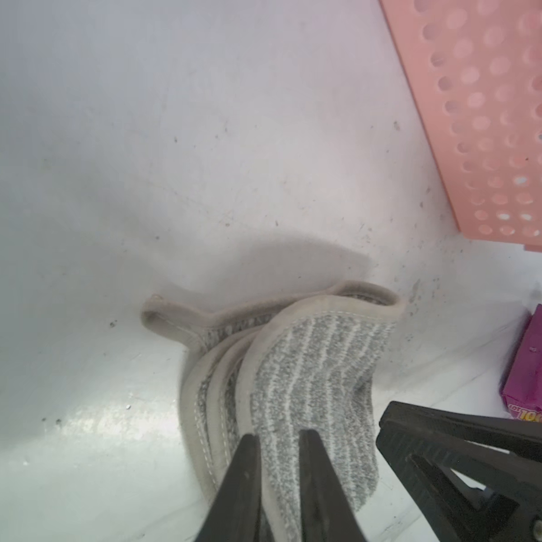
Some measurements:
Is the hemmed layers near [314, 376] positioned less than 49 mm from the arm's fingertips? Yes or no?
no
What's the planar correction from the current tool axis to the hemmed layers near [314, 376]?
right: 27 mm / down: 26 mm
